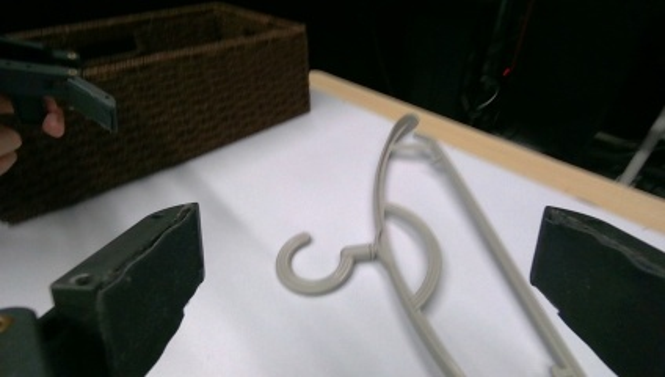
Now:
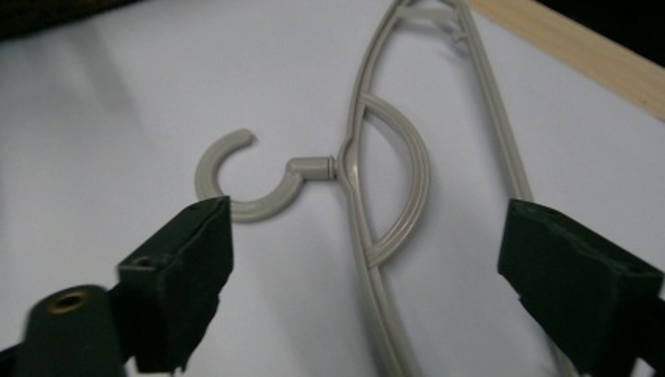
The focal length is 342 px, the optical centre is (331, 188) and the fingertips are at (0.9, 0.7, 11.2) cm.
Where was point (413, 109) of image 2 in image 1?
[416, 208]
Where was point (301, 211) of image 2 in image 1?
[355, 284]
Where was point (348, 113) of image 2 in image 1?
[374, 215]
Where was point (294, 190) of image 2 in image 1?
[348, 269]
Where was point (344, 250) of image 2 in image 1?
[392, 304]
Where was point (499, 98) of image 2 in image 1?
[471, 196]
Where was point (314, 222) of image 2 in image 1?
[367, 289]
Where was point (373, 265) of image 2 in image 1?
[417, 308]
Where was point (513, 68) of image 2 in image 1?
[476, 176]
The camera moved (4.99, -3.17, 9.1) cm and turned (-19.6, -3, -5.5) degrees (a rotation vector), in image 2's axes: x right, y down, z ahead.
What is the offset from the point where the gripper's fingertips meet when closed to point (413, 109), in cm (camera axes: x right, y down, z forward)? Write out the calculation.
In image 1: (416, 208)
Lens distortion: small
With the camera's turn undone = (416, 208) rotated by (19.6, 3, 5.5) degrees = (442, 97)
Shift in x = 442 − 413 = 29 px
Pixels from centre = 442 − 331 = 111 px
Depth = (focal length × move right − pixels from centre × move ahead) / shift = (342 × 4.99 − 111 × 9.1) / 29 = (1706.58 − 1010.1) / 29 = 696.48 / 29 = 24.0 cm
Right of the camera = (x − centre x) × depth / focal length = (413 − 331) × 24.0 / 342 = 5.8 cm
Down from the camera = (y − centre y) × depth / focal length = (109 − 188) × 24.0 / 342 = -5.5 cm
From the fingertips = (right, down, depth) − fingertips = (5.8, -5.5, 24.0) − (0.9, 0.7, 11.2) = (4.9, -6.2, 12.8) cm
Between the fingers? no
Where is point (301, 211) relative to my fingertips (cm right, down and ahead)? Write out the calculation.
In image 1: (355, 284)
Lens distortion: small
With the camera's turn undone = (355, 284) rotated by (19.6, 3, 5.5) degrees = (369, 168)
Shift in x = 369 − 301 = 68 px
Pixels from centre = 369 − 331 = 38 px
Depth = (focal length × move right − pixels from centre × move ahead) / shift = (342 × 4.99 − 38 × 9.1) / 68 = (1706.58 − 345.8) / 68 = 1360.78 / 68 = 20.0 cm
Right of the camera = (x − centre x) × depth / focal length = (301 − 331) × 20.0 / 342 = -1.8 cm
Down from the camera = (y − centre y) × depth / focal length = (211 − 188) × 20.0 / 342 = 1.3 cm
From the fingertips = (right, down, depth) − fingertips = (-1.8, 1.3, 20.0) − (0.9, 0.7, 11.2) = (-2.7, 0.6, 8.8) cm
Between the fingers? no
